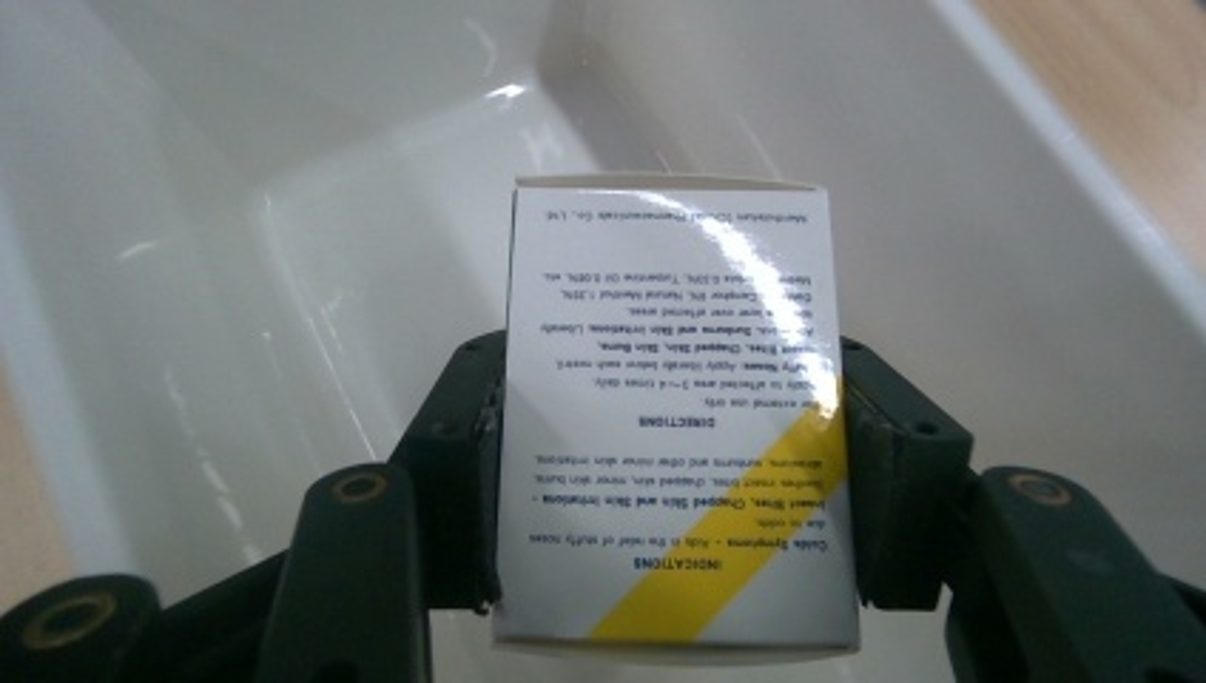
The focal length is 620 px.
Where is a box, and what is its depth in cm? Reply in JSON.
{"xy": [675, 547], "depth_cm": 8.0}
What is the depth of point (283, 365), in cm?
21.9
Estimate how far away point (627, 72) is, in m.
0.26
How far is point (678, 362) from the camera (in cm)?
8.7
